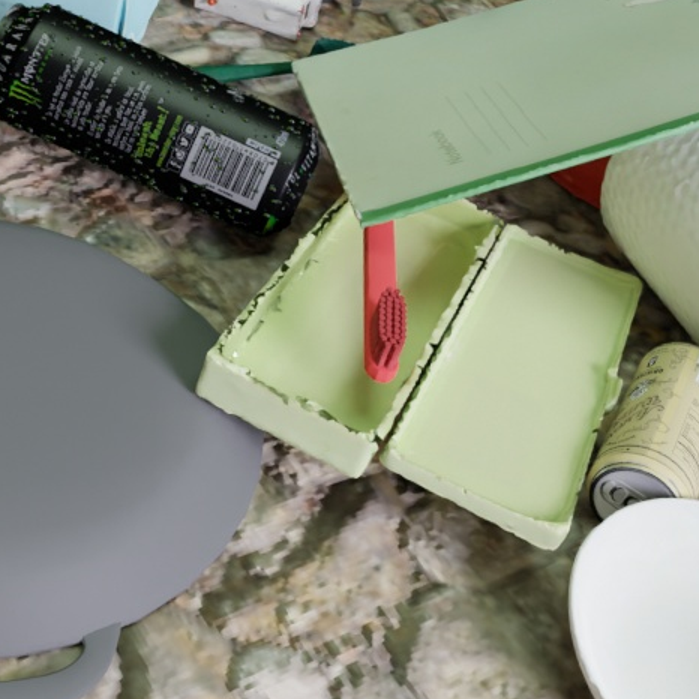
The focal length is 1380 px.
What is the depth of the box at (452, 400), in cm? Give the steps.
Edge pixels: (219, 336), (585, 476)
Physical span ≈ 15.0 cm
Apparent span = √((585 − 219)² + (476 − 336)²) = 392 px
Depth = focal length × physical span ÷ apparent span = 1380 × 15.0 ÷ 392 = 52.8 cm
